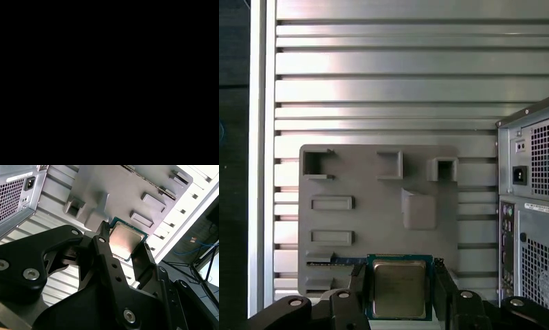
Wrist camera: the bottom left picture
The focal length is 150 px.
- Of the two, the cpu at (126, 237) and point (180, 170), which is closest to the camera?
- the cpu at (126, 237)
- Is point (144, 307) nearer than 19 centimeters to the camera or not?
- yes
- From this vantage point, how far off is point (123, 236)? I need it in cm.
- 14.7 centimeters
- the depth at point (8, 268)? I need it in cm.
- 6.3 centimeters
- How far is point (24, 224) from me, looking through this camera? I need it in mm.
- 391 millimeters
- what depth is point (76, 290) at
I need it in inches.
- 20.0 inches
